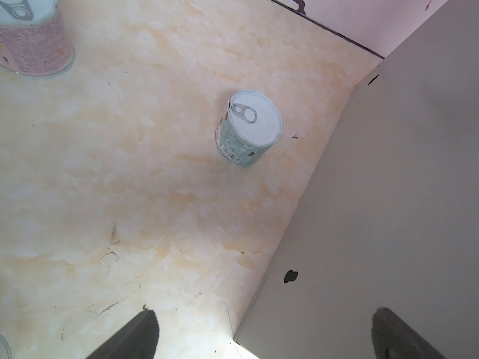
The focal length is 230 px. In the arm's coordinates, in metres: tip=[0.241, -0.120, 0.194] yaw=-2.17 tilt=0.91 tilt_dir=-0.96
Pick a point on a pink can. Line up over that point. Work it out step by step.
Pink can: pixel (20, 31)
Spot straight below the gripper: (191, 303)
Offset right in the picture: about -0.180 m
Offset up in the picture: about 0.215 m
Picture right, in the arm's axes = (cos(yaw), sin(yaw)) = (cos(-2.17), sin(-2.17)) = (-0.564, -0.826)
Picture up, in the arm's axes = (-sin(yaw), cos(yaw)) = (0.826, -0.564)
Move = offset right * picture right + offset up * picture up = -0.180 * (-0.564, -0.826) + 0.215 * (0.826, -0.564) = (0.279, 0.027) m
Target = tip + move = (0.241, -0.120) + (0.279, 0.027) = (0.520, -0.093) m
Distance to move = sqrt(0.279^2 + 0.027^2) = 0.280 m
Lined up before moving (within 0.02 m)? 0.280 >= 0.02, so no
